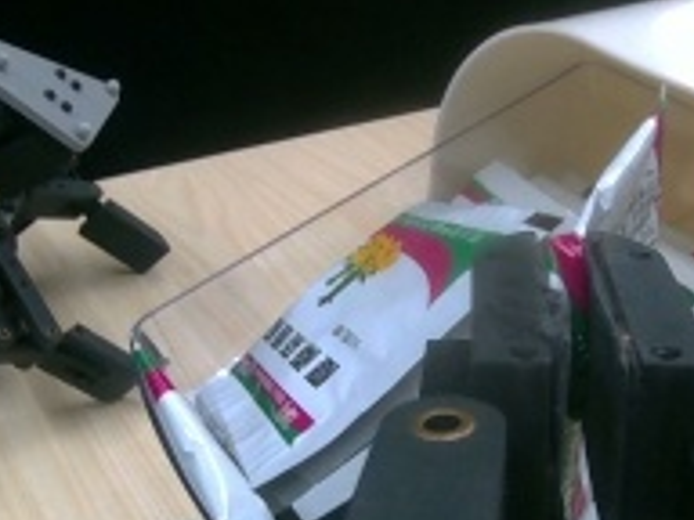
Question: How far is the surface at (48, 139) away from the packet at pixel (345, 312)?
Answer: 18.1 centimetres

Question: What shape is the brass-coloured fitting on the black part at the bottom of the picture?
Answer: A round ring

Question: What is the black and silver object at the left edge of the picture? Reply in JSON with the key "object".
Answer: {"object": "robot gripper"}

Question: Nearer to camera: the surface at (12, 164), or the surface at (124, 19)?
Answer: the surface at (12, 164)

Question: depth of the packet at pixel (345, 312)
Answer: 18.7 centimetres

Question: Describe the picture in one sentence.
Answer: Black gripper fingers reach among shiny white packets with green and magenta markings, held in a container with a thin dark rim on a light wooden table, with another robot gripper at the left.

